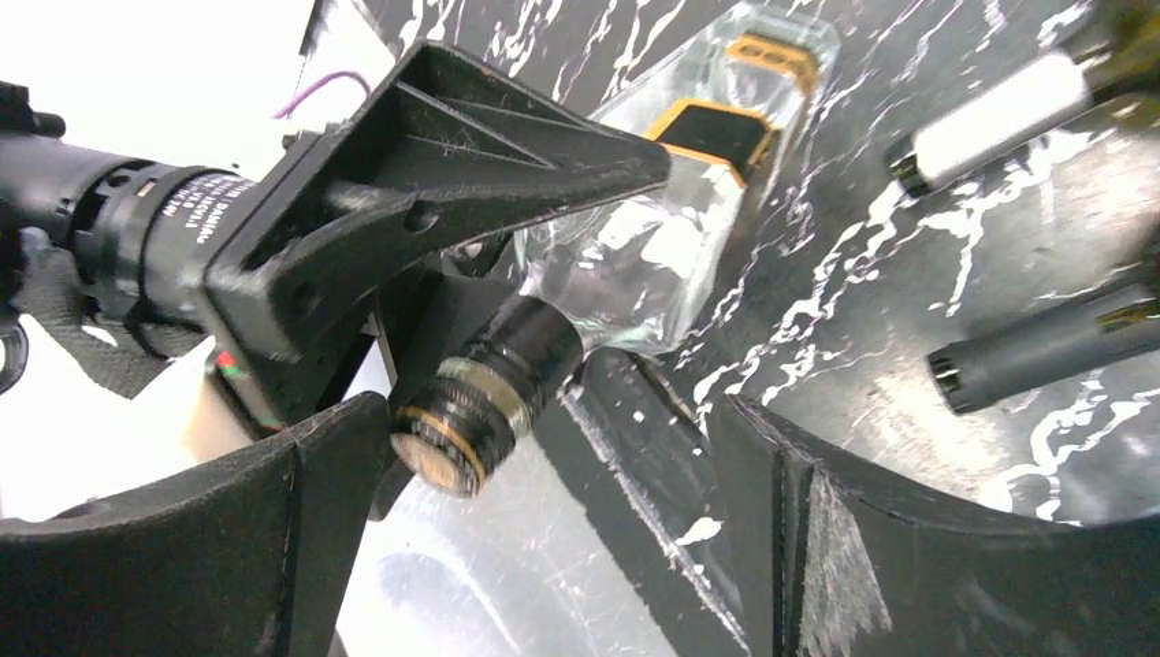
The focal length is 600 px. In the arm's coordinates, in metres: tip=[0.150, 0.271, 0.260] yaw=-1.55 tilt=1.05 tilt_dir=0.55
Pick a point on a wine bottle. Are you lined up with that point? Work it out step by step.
Wine bottle: at (1101, 67)
Where the gripper would land if lowered straight down: (848, 354)
Offset right in the picture ≈ 0.107 m
Offset up in the picture ≈ 0.113 m
Picture right, in the arm's axes = (cos(yaw), sin(yaw)) = (cos(-1.55), sin(-1.55)) = (0.021, -1.000)
Picture up, in the arm's axes = (-sin(yaw), cos(yaw)) = (1.000, 0.021)
Move = offset right · picture right + offset up · picture up = 0.107 · (0.021, -1.000) + 0.113 · (1.000, 0.021) = (0.115, -0.105) m
Target = tip + move = (0.150, 0.271) + (0.115, -0.105) = (0.265, 0.166) m
Length of the move = √(0.115² + (-0.105)²) = 0.156 m
Lined up (within 0.02 m)? 0.156 ≥ 0.02, so no
